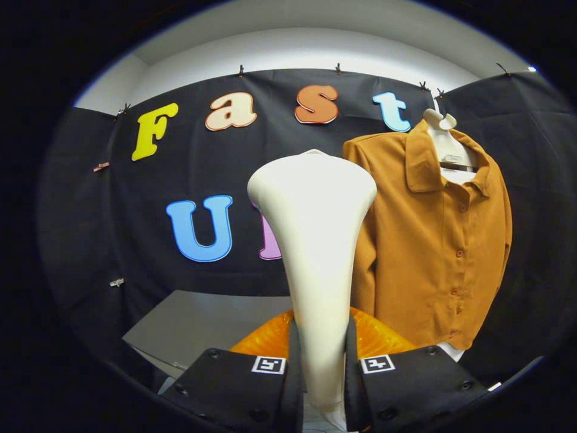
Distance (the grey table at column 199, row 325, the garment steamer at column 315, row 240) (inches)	14
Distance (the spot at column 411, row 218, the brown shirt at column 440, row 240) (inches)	3
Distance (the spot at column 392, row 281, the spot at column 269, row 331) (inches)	10
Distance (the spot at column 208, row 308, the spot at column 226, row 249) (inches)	16
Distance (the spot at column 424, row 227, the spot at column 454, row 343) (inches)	15
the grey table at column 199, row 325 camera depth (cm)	31
